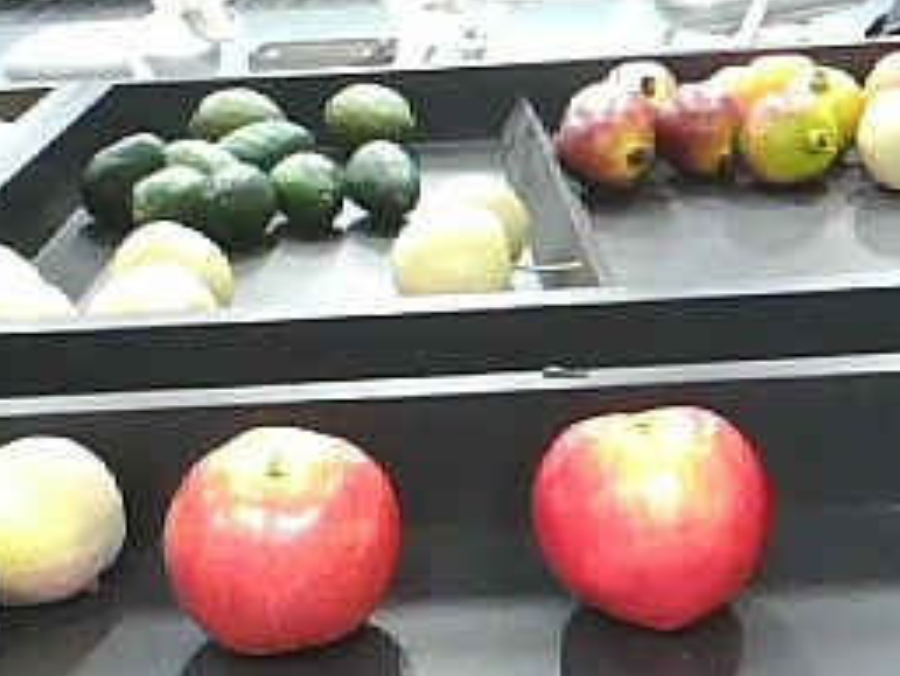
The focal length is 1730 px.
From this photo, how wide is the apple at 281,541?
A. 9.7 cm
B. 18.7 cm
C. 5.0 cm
A.
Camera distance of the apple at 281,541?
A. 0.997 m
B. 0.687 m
B.
